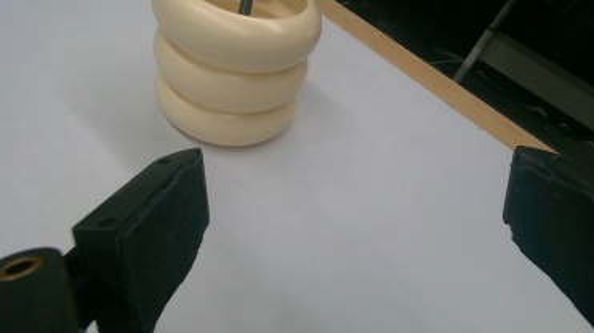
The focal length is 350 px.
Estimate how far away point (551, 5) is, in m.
1.43
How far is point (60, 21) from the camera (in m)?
0.28
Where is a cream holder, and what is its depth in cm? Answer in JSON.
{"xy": [231, 56], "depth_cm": 19.2}
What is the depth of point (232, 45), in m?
0.19
